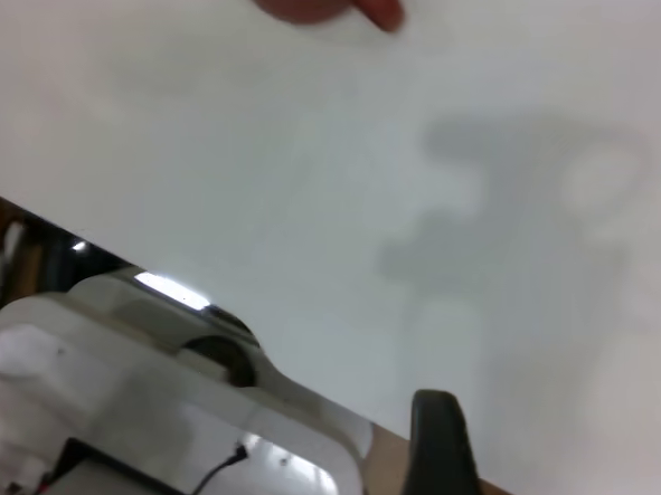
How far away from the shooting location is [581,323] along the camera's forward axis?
0.49m

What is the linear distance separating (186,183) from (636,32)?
0.33 meters

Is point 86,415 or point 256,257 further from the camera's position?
point 86,415

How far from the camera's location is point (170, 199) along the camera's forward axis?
1.694 feet

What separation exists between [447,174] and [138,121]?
233 mm

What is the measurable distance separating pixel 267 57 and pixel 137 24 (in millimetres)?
101

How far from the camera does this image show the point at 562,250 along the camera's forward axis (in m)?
0.48

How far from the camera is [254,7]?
0.49m

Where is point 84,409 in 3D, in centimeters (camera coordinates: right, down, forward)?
(-24.7, 16.3, 68.5)

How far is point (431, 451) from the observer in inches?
3.99

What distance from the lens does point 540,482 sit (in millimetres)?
509

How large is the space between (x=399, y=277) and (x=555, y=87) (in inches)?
6.66

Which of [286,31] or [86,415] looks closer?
[286,31]

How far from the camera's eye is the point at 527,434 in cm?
50.5

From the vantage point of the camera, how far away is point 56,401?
68.8 cm

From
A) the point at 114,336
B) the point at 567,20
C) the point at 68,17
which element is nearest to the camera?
the point at 567,20

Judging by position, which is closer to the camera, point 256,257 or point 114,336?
point 256,257

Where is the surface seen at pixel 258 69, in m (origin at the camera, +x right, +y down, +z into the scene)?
(-0.052, -0.129, 0.495)

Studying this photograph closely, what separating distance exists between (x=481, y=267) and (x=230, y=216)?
7.43 inches

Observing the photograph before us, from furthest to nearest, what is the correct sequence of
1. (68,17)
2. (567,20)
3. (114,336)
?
(114,336) > (68,17) > (567,20)

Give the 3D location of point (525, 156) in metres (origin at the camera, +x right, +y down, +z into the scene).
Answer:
(0.135, -0.063, 0.478)

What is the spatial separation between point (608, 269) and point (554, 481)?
0.16 meters

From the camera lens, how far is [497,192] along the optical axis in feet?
1.59
